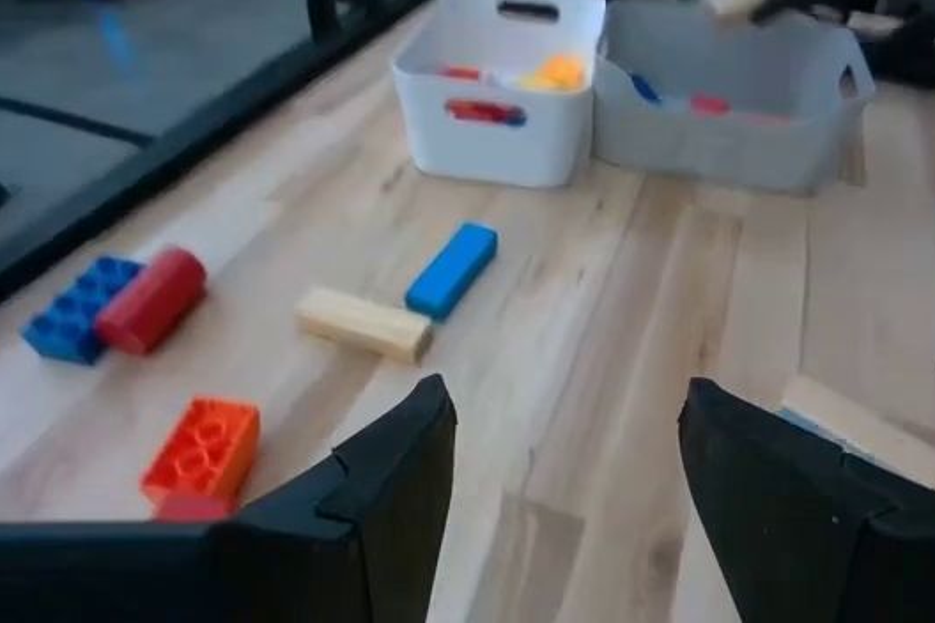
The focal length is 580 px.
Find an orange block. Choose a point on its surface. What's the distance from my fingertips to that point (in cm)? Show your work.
Where the fingertips would meet: pixel (565, 410), depth ≈ 11.0 cm
Orange block: pixel (200, 464), depth ≈ 25.7 cm
Forward = object depth - fingertip depth = 25.7 - 11.0 = 14.7 cm
Right of the fingertips ≈ -15.1 cm
Down from the fingertips ≈ 5.1 cm
Straight-line distance = sqrt(forward^2 + right^2 + down^2) = sqrt(14.7^2 + (-15.1)^2 + 5.1^2) = 21.7 cm
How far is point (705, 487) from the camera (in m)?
0.09
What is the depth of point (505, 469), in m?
0.28
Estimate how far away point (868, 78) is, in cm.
40.7
